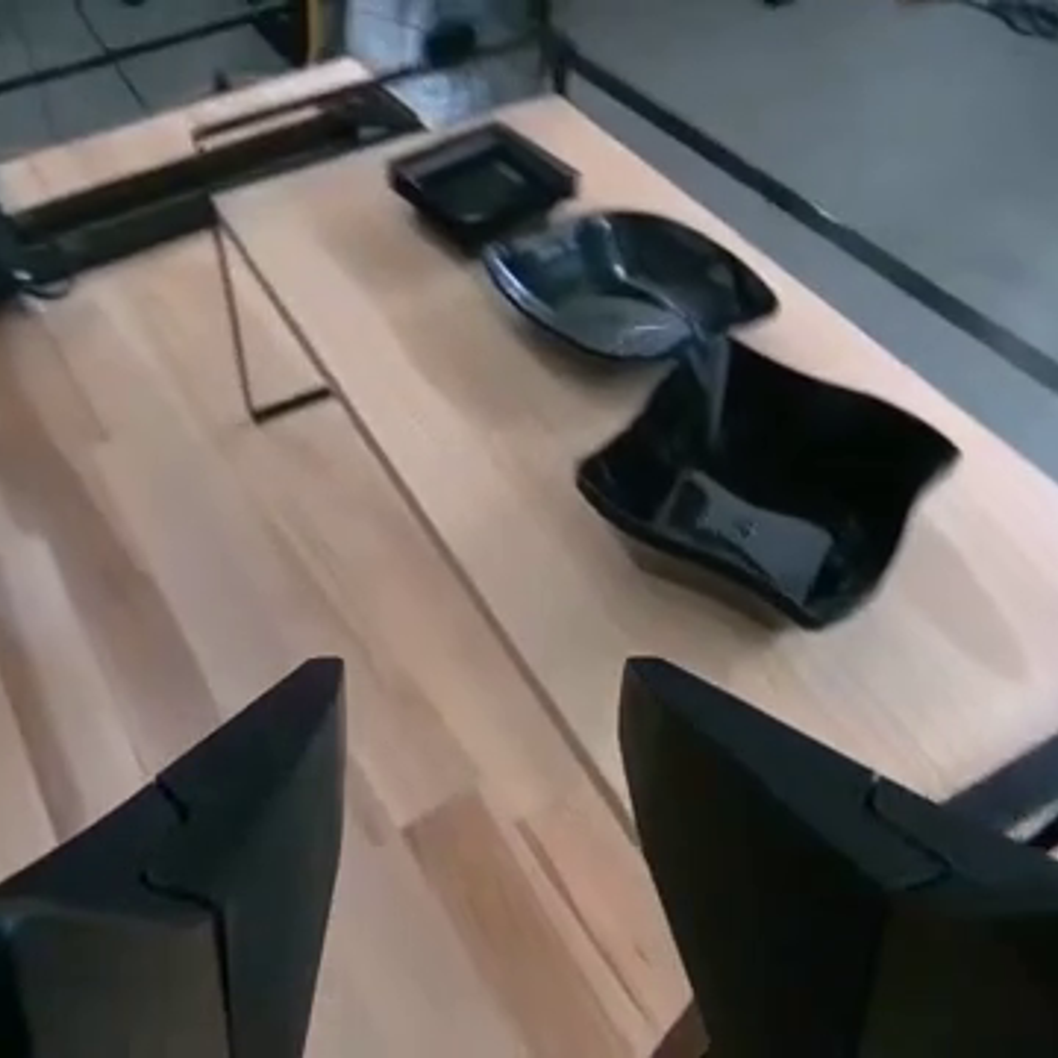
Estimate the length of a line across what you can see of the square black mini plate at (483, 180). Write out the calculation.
Actual span ≈ 6.4 cm
Opposite edges: (419, 214), (542, 150)
Span in the image = √((542 − 419)² + (214 − 150)²) = 139 px
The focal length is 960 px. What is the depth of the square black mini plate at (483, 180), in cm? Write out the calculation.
Depth = focal length × actual span / span in the image = 960 × 6.4 / 139 = 44.2 cm
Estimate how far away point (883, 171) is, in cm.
223.1
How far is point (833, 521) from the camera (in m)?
0.30
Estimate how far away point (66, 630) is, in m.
0.49
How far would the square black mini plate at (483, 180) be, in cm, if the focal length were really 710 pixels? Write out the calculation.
Depth = focal length × actual span / span in the image = 710 × 6.4 / 139 = 32.7 cm
